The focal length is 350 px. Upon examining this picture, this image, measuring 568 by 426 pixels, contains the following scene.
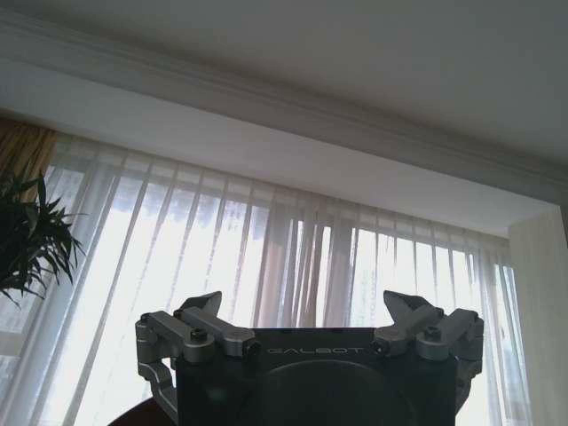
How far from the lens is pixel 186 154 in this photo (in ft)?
7.633

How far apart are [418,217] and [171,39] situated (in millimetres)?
2318

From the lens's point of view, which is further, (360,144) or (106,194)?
(106,194)

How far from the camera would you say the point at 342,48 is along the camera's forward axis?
1625 mm

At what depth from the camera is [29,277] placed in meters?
1.611

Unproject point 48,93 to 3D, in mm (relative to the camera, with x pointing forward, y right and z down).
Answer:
(1855, -1275, -665)

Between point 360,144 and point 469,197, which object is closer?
point 360,144

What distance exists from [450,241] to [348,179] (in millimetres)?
1296

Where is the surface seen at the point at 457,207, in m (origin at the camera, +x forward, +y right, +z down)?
(2.454, 1.207, -0.074)

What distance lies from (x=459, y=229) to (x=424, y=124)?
4.640ft

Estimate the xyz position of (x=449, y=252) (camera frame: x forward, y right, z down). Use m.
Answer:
(2.956, 1.386, 0.296)

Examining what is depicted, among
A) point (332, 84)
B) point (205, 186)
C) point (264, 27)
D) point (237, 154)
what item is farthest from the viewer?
point (205, 186)

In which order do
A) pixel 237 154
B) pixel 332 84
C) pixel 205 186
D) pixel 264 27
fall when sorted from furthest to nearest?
pixel 205 186 → pixel 237 154 → pixel 332 84 → pixel 264 27

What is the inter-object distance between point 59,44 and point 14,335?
163.0 cm

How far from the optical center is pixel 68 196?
2.336 metres

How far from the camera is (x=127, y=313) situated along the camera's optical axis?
2178 millimetres

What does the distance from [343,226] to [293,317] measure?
827mm

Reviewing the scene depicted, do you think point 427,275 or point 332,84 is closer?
point 332,84

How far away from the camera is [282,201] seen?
2.709 metres

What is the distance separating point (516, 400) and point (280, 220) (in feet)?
7.513

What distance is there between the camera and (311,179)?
2.413 meters

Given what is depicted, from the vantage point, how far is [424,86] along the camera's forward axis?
5.801ft

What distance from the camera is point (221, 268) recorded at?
2.421 m
